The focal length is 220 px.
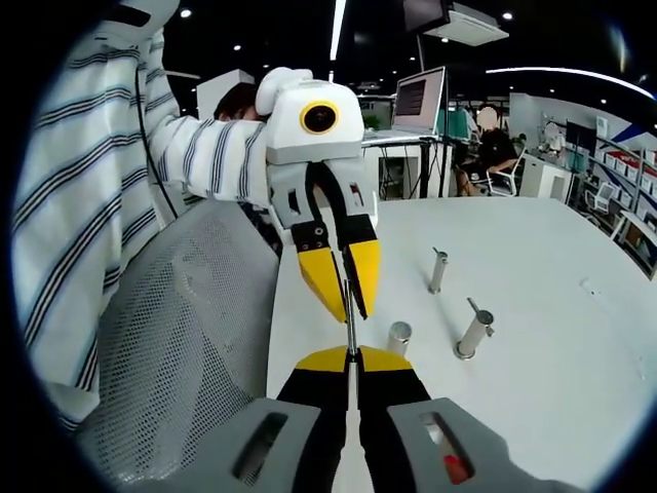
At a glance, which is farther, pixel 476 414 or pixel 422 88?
pixel 422 88

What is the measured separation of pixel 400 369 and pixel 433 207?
522mm

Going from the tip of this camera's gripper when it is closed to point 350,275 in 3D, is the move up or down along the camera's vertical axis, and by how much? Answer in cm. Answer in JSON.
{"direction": "up", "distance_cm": 4.7}

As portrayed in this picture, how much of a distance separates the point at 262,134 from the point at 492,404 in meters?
0.38

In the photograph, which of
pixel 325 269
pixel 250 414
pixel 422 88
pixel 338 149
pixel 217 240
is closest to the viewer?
pixel 250 414

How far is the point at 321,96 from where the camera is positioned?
0.389 ft

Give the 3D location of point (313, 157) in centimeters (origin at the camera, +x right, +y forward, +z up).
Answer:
(-2.3, 16.2, 7.5)

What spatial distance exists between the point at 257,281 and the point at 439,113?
1.93 metres

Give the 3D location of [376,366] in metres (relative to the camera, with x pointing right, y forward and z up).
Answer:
(0.015, 0.089, -0.052)

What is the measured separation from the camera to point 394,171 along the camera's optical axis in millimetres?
2400

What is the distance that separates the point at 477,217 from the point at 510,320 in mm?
338

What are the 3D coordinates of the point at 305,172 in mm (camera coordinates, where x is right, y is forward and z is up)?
(-30, 163, 63)

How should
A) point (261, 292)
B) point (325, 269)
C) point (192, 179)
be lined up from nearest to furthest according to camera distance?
point (325, 269)
point (192, 179)
point (261, 292)

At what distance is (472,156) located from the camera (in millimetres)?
1749

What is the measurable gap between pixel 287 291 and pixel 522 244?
1.597ft

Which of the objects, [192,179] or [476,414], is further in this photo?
[192,179]

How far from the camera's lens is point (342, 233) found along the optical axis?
145 mm

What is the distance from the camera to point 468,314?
245 millimetres

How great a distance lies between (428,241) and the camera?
39.7 centimetres

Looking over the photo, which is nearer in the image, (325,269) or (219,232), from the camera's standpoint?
(325,269)

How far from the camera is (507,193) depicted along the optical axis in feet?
5.78

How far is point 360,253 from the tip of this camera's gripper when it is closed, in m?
0.06

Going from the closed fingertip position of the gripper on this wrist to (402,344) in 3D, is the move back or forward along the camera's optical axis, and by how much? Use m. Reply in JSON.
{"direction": "forward", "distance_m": 0.043}

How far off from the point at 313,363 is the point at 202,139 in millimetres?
259

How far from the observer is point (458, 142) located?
56.61 inches

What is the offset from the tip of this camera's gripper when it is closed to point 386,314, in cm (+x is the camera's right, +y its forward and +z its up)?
(5.1, 13.9, -1.8)

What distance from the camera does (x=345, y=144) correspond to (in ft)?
0.52
